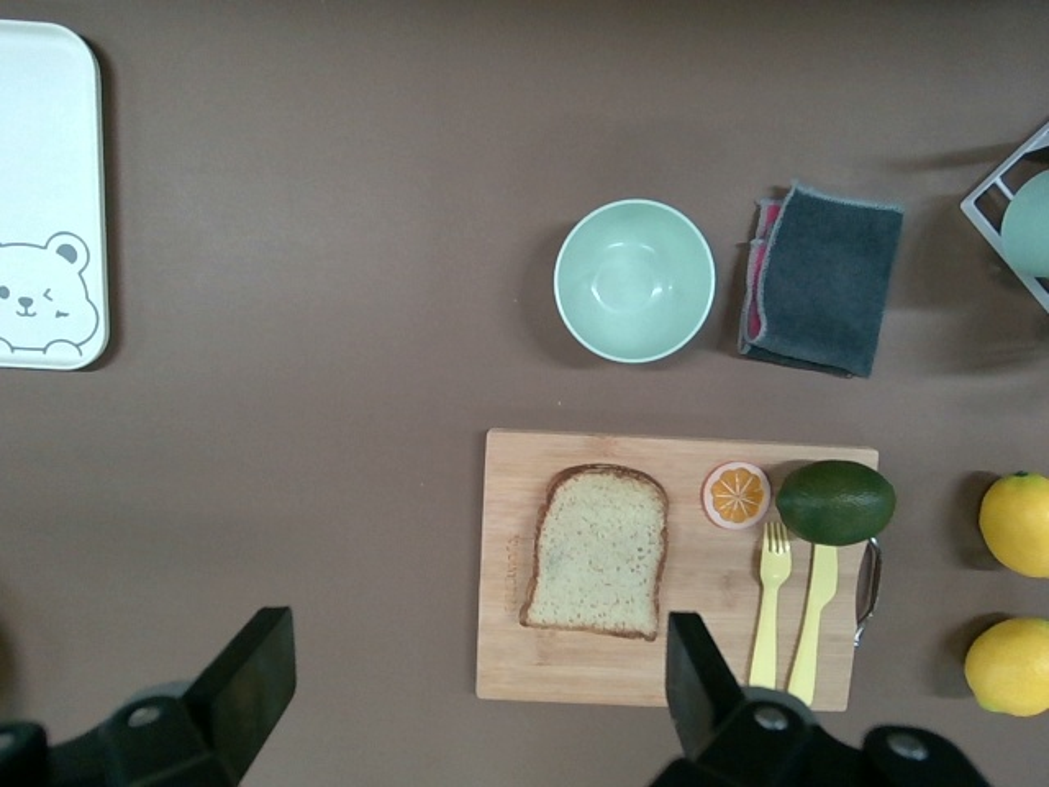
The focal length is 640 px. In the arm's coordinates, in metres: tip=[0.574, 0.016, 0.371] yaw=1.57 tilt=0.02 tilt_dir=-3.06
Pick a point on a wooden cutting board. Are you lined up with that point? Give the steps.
Wooden cutting board: at (712, 581)
Going straight down, the gripper lands at: (512, 425)
Gap right in the image ≈ 0.168 m
Gap up in the image ≈ -0.135 m
Image right, in the arm's axes = (cos(yaw), sin(yaw)) = (cos(1.57), sin(1.57)) = (0.001, 1.000)
Image up, in the arm's axes = (-sin(yaw), cos(yaw)) = (-1.000, 0.001)
Move = gap right × image right + gap up × image up = 0.168 × (0.001, 1.000) + (-0.135) × (-1.000, 0.001) = (0.135, 0.168) m
New position = tip + move = (0.574, 0.016) + (0.135, 0.168) = (0.709, 0.184) m
Distance to move = √(0.135² + 0.168²) = 0.216 m
Lined up (within 0.02 m)? 0.216 ≥ 0.02, so no
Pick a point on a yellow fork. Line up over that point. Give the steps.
Yellow fork: at (774, 541)
Going straight down, the gripper lands at: (512, 425)
Gap right in the image ≈ 0.217 m
Gap up in the image ≈ -0.099 m
Image right, in the arm's axes = (cos(yaw), sin(yaw)) = (cos(1.57), sin(1.57)) = (0.001, 1.000)
Image up, in the arm's axes = (-sin(yaw), cos(yaw)) = (-1.000, 0.001)
Move = gap right × image right + gap up × image up = 0.217 × (0.001, 1.000) + (-0.099) × (-1.000, 0.001) = (0.099, 0.217) m
New position = tip + move = (0.574, 0.016) + (0.099, 0.217) = (0.673, 0.233) m
Distance to move = √(0.099² + 0.217²) = 0.239 m
Lined up before moving (within 0.02 m)? 0.239 ≥ 0.02, so no
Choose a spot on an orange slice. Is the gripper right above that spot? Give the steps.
Orange slice: at (738, 492)
Going straight down, the gripper lands at: (512, 425)
Gap right in the image ≈ 0.186 m
Gap up in the image ≈ -0.057 m
Image right, in the arm's axes = (cos(yaw), sin(yaw)) = (cos(1.57), sin(1.57)) = (0.001, 1.000)
Image up, in the arm's axes = (-sin(yaw), cos(yaw)) = (-1.000, 0.001)
Move = gap right × image right + gap up × image up = 0.186 × (0.001, 1.000) + (-0.057) × (-1.000, 0.001) = (0.057, 0.186) m
New position = tip + move = (0.574, 0.016) + (0.057, 0.186) = (0.631, 0.202) m
Distance to move = √(0.057² + 0.186²) = 0.195 m
Lined up (within 0.02 m)? 0.195 ≥ 0.02, so no
